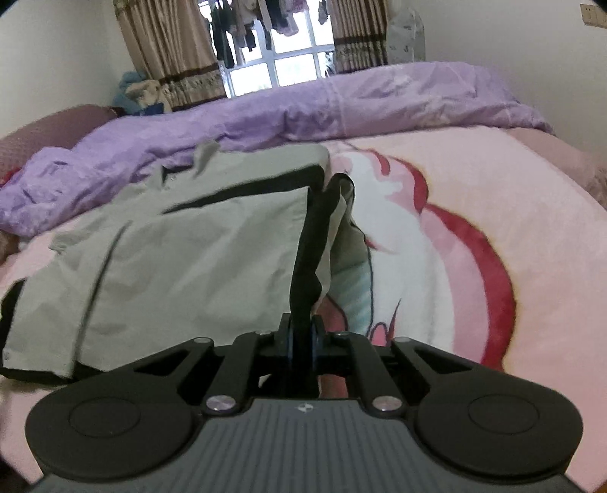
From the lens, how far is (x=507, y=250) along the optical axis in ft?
0.714

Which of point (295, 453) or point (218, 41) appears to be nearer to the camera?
point (295, 453)

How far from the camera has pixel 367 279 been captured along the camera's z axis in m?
0.231

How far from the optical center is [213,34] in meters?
2.309

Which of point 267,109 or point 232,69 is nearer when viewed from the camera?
point 267,109

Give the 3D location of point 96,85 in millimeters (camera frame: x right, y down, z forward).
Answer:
(-1880, -1493, 1655)

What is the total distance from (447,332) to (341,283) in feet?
0.312

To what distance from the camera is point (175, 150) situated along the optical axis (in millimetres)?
585

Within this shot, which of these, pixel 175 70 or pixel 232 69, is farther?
pixel 232 69

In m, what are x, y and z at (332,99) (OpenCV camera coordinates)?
(0.056, -0.322, 0.530)

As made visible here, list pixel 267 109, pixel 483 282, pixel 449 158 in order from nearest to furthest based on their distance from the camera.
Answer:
pixel 483 282 < pixel 449 158 < pixel 267 109

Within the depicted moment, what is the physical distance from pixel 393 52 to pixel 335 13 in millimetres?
614

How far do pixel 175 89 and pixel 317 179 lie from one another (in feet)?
7.613

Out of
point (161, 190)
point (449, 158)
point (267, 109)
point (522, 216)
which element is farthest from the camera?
point (267, 109)

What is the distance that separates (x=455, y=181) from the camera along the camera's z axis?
331mm

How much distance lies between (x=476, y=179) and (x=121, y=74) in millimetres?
3106

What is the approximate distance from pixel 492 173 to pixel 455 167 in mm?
59

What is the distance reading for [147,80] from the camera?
1964 mm

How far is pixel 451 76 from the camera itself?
618 mm

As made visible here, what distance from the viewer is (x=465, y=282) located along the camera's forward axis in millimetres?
204

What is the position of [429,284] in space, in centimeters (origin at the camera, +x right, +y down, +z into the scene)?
(9.9, 2.6, 21.1)

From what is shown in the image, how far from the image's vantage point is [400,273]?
0.749ft

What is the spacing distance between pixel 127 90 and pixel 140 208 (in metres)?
2.387
